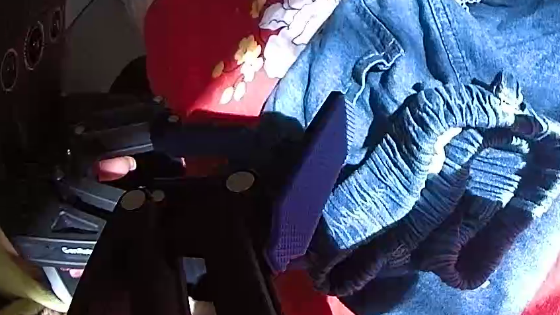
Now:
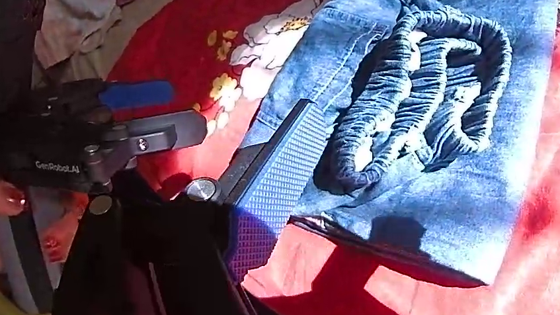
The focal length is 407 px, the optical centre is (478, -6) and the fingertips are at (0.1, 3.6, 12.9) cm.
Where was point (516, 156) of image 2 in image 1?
[529, 265]
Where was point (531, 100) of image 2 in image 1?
out of view
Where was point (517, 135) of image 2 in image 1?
[540, 241]
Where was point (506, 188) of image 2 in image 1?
[503, 302]
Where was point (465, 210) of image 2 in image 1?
[448, 313]
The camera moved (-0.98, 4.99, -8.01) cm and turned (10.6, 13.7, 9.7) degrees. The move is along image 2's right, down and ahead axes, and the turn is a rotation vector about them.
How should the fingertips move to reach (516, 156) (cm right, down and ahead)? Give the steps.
Match in image 1: (529, 265)
Lens distortion: too large to triangulate
Estimated depth ~ 20.5 cm
Right of the camera ~ 2.0 cm
Down from the camera ~ 8.6 cm
From the fingertips = (right, down, depth) - fingertips = (2.0, 8.6, 20.5) - (0.1, 3.6, 12.9) = (1.9, 5.0, 7.6) cm
Between the fingers? no
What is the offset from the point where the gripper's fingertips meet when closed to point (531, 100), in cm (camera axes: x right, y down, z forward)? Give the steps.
Match in image 1: out of view, so can't triangulate
Estimated depth ~ 22.8 cm
Right of the camera ~ 3.1 cm
Down from the camera ~ 6.1 cm
From the fingertips = (right, down, depth) - fingertips = (3.1, 6.1, 22.8) - (0.1, 3.6, 12.9) = (3.0, 2.5, 9.9) cm
Between the fingers? no
